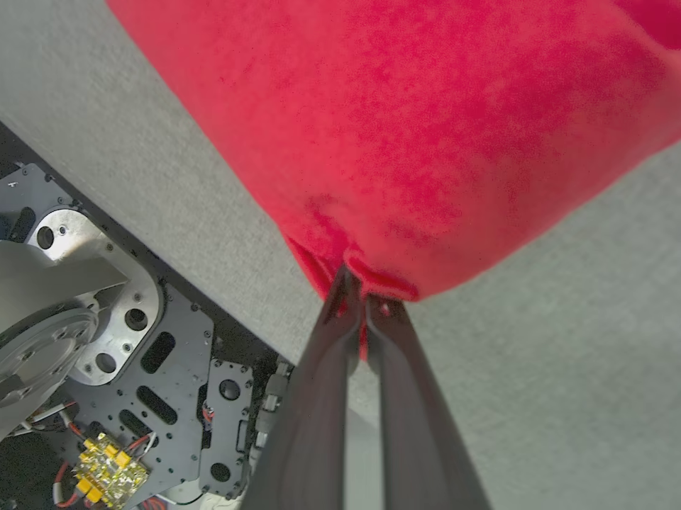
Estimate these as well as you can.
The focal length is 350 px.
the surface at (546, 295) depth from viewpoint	134 mm.
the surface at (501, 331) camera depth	145 mm.
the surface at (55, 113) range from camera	157 mm.
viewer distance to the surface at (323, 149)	115 mm.
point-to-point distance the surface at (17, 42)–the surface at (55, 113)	33 mm.
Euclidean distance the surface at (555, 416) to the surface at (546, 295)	64 mm.
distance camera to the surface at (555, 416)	153 mm.
